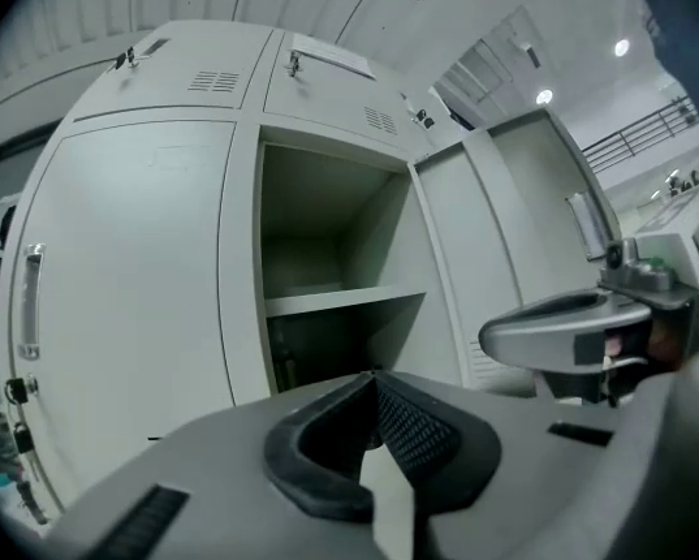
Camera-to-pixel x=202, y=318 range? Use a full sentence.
Relative to the camera, pixel x=202, y=318 sits at a depth of 14 centimetres.
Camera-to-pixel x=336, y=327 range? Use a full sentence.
Relative to the camera, pixel x=336, y=327 sits at a depth of 58 centimetres.
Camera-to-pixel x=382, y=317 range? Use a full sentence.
Relative to the camera, pixel x=382, y=317 sits at a depth of 44 centimetres.
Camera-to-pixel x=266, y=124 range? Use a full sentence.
Relative to the camera, pixel x=266, y=124 sits at a depth of 20 centimetres.
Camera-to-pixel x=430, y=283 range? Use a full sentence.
Relative to the camera, pixel x=430, y=283 sits at a depth of 31 centimetres.
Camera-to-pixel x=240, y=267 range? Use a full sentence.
Relative to the camera, pixel x=240, y=267 sits at a depth of 16 centimetres.
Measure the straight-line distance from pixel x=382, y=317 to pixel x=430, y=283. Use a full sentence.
The 3D distance between pixel x=382, y=317 and pixel x=430, y=283 comes to 17 centimetres.
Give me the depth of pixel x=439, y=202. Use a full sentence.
The distance between the lens and pixel x=439, y=202 is 28 centimetres.
